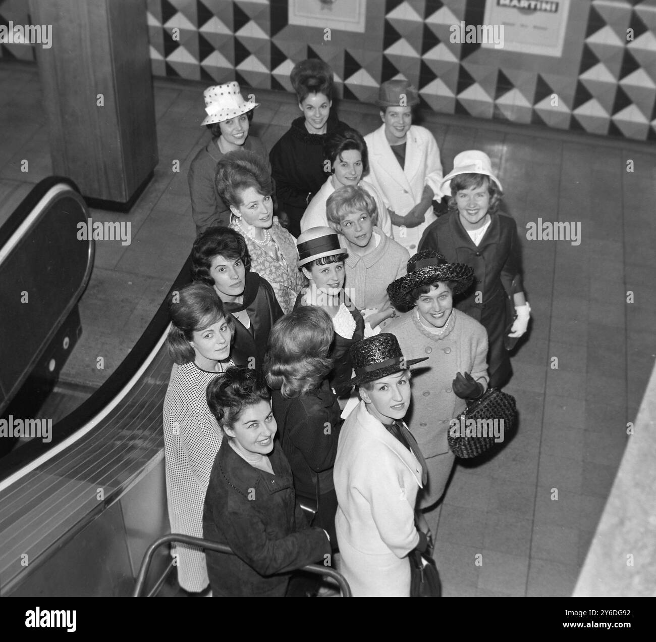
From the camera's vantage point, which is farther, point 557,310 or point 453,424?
point 557,310

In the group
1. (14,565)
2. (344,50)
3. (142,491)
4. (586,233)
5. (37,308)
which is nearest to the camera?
(14,565)

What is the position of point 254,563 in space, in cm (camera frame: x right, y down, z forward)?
(-27, 90, 317)

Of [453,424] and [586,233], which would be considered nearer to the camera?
[453,424]

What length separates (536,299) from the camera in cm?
644

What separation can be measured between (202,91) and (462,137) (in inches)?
108

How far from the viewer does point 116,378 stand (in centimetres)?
461

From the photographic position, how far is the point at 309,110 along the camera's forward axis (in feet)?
17.2

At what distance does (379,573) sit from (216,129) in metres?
2.95

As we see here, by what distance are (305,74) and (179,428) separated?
2534mm

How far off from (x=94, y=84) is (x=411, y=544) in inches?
198

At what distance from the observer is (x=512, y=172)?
7961 mm

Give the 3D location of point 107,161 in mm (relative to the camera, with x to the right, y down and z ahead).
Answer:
(-1866, -1344, 7242)

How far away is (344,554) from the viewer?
3.43 meters

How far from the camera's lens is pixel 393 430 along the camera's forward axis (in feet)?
11.3

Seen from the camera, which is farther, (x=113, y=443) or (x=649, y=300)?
(x=649, y=300)

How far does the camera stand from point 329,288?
415 centimetres

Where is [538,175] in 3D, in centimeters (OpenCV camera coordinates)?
(195, -135, 794)

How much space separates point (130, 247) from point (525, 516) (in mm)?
3940

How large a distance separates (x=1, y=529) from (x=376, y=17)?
6.34 m

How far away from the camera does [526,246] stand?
698 centimetres

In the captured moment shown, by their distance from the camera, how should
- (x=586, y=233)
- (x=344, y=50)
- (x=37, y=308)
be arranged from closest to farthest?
(x=37, y=308), (x=586, y=233), (x=344, y=50)

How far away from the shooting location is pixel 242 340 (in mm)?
4023
